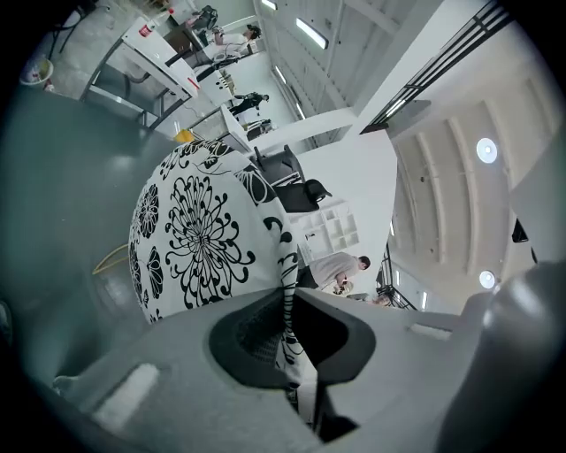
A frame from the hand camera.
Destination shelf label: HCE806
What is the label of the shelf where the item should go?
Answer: HCE806
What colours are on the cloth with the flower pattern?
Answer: Black and white
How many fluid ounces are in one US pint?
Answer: 16 fluid ounces
I'd like the distance from the camera to the point at [350, 204]. Use meters. Round it. Digits only.
Answer: 2.6
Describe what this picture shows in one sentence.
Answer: A tilted fisheye view from a gripper shows a large indoor workspace with a patterned cloth, tables, chairs and a few people in the background.
Less than 1.7 metres from the camera: is that where the point at [366, 161] is?
Answer: No.
What distance separates the point at [321, 242] from the camera? Use meters. Round it. Digits only.
Answer: 2.8
